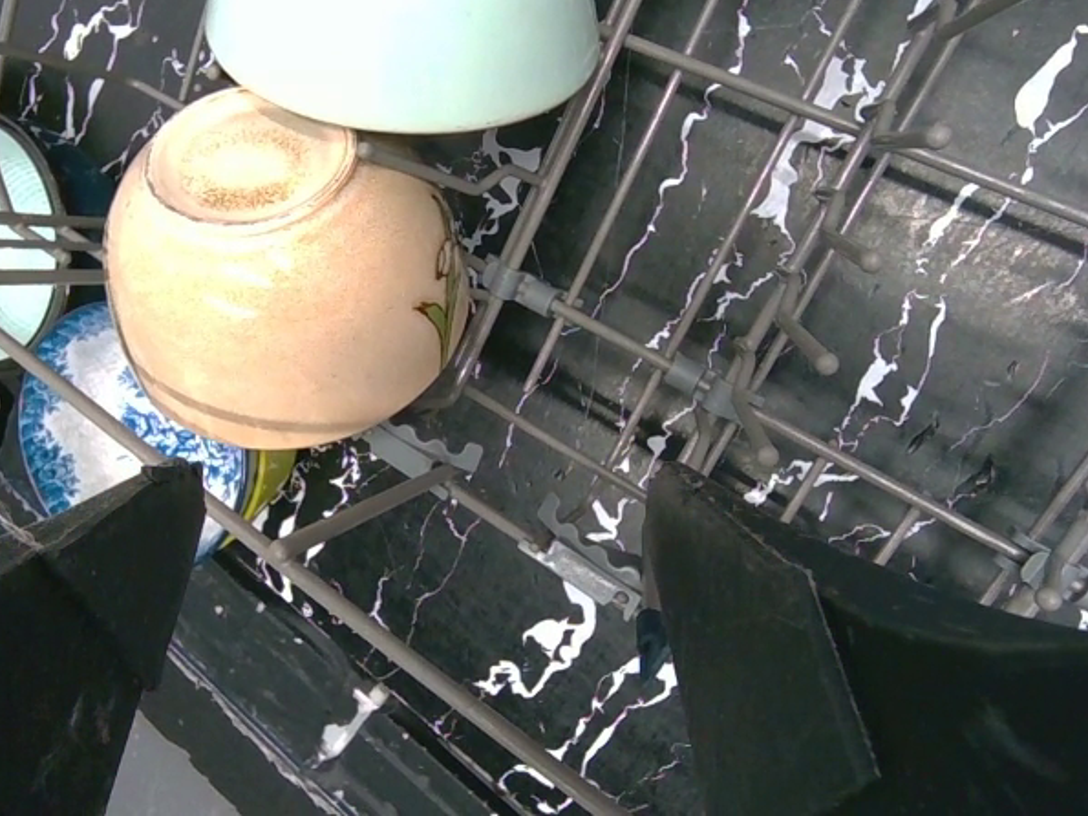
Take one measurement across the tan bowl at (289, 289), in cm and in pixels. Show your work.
Actual size ≈ 10.3 cm
Edge pixels: (111, 220), (453, 349)
Apparent size = √((453 - 111)² + (349 - 220)²) = 366 px
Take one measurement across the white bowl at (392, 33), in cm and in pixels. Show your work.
Actual size ≈ 11.1 cm
Edge pixels: (207, 35), (597, 35)
Apparent size = 597 - 207 = 390 px
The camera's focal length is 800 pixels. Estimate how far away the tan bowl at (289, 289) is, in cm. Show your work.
Distance from the camera = focal length · actual size / apparent size = 800 · 10.3 / 366 = 22.5 cm
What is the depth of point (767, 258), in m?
0.28
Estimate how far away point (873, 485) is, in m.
0.28
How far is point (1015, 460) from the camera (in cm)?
25.6
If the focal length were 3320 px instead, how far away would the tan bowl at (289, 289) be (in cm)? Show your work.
Distance from the camera = focal length · actual size / apparent size = 3320 · 10.3 / 366 = 93.4 cm
